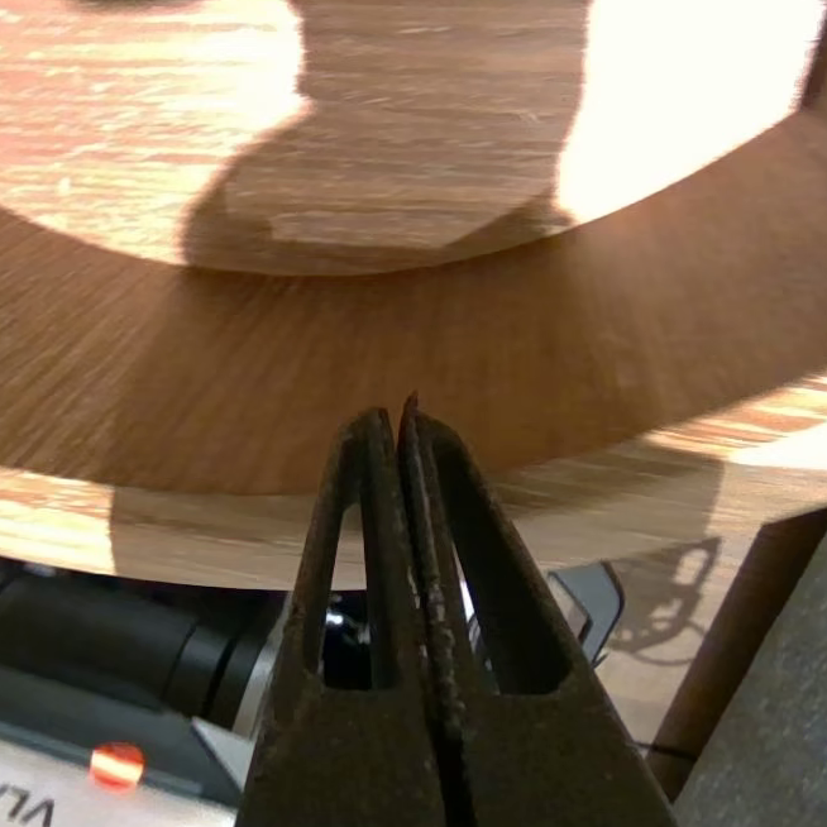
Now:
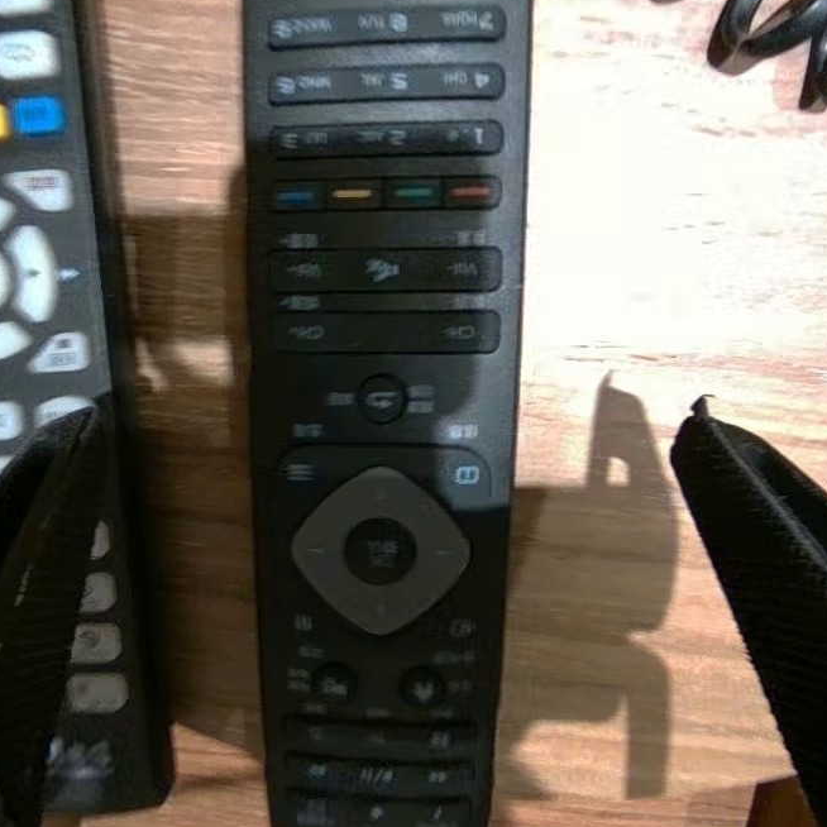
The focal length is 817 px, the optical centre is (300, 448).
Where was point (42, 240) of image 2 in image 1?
out of view
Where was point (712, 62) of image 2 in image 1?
out of view
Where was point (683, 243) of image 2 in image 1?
out of view
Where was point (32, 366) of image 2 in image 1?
out of view
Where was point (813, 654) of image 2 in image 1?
on the gripper
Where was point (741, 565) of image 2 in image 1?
on the gripper
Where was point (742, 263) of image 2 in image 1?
out of view
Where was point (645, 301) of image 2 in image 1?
out of view
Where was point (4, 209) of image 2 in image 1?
out of view
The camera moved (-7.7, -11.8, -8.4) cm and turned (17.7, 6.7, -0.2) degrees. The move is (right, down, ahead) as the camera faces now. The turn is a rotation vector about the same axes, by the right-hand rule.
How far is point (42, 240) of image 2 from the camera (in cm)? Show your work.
In image 1: out of view, so can't triangulate
Estimated depth ≈ 14.8 cm
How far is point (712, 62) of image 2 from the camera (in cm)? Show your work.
In image 1: out of view, so can't triangulate
Estimated depth ≈ 14.3 cm
